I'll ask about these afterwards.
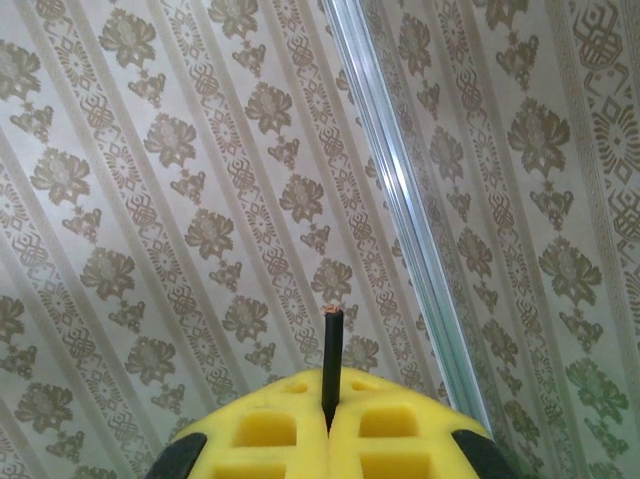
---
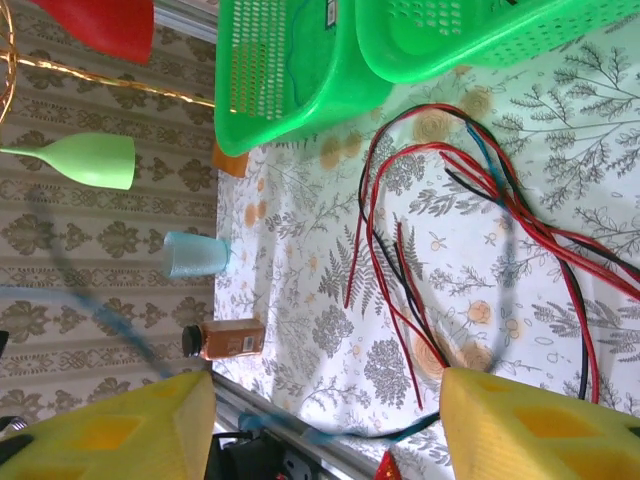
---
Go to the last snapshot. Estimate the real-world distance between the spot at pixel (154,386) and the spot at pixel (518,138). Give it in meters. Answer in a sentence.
That's roughly 0.280 m.
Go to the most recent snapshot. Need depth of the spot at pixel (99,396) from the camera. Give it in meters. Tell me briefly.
About 0.679 m from the camera.
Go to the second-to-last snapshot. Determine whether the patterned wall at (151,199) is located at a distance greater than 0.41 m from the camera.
Yes
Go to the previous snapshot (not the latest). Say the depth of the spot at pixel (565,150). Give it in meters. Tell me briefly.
Looks like 0.329 m.
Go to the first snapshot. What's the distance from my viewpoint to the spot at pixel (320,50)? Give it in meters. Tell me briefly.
Maybe 0.560 m.
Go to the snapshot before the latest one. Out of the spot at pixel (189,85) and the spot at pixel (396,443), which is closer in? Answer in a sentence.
That would be the spot at pixel (396,443).
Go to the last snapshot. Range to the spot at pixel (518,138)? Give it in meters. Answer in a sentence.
I'd say 0.276 m.
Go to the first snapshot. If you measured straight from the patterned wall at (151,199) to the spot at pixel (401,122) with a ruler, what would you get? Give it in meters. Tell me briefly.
Just about 0.360 m.
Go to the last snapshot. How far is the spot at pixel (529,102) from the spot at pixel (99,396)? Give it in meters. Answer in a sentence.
It comes to 0.770 m.
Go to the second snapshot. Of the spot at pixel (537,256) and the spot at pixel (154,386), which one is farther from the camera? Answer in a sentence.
The spot at pixel (537,256) is the farther one.
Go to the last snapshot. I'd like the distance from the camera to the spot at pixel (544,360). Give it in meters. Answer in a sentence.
Its depth is about 0.253 m.
